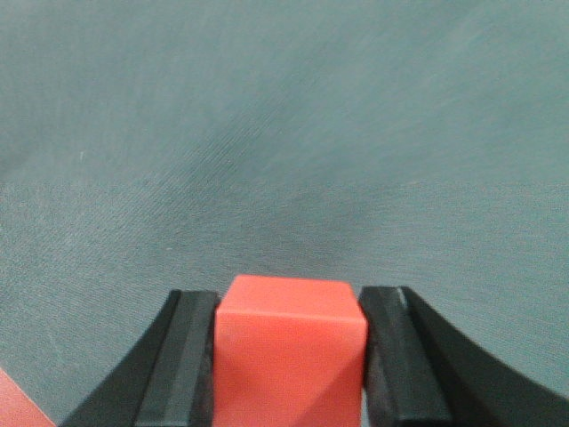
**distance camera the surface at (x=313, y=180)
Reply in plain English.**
The camera's distance to the surface at (x=313, y=180) comes out to 30.5cm.

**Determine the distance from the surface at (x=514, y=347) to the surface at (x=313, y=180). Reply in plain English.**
The vector from the surface at (x=514, y=347) to the surface at (x=313, y=180) has a length of 16.3cm.

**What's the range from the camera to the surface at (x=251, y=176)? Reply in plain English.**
The camera sees the surface at (x=251, y=176) at a depth of 30.4cm.

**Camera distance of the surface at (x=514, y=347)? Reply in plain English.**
The surface at (x=514, y=347) sits 27.0cm from the camera.

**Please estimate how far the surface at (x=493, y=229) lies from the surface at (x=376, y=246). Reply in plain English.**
The actual distance between the surface at (x=493, y=229) and the surface at (x=376, y=246) is close to 8.0cm.

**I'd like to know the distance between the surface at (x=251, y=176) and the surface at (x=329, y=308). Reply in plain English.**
The distance from the surface at (x=251, y=176) to the surface at (x=329, y=308) is 20.8cm.

